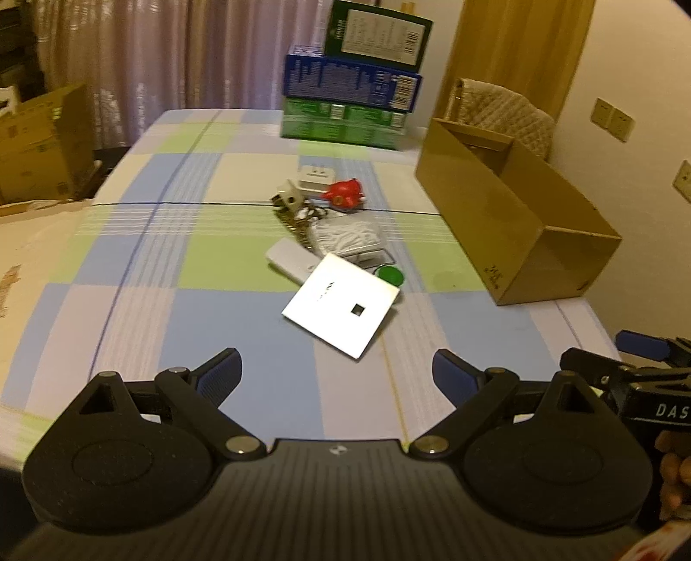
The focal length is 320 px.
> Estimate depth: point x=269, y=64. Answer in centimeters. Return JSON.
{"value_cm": 130.7}
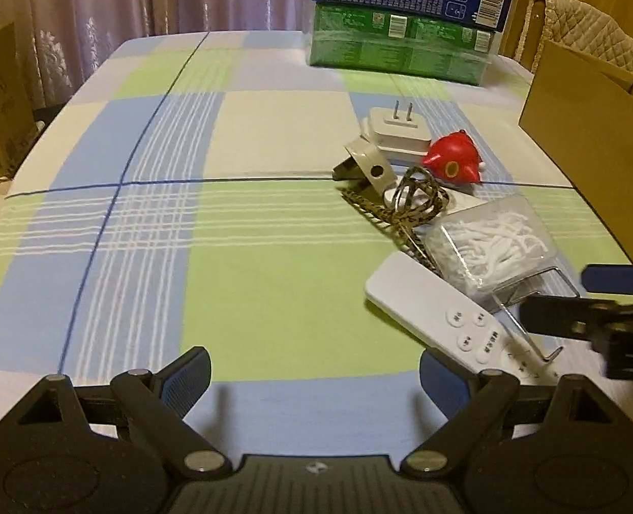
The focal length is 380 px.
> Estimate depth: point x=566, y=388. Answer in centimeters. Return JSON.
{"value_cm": 7.7}
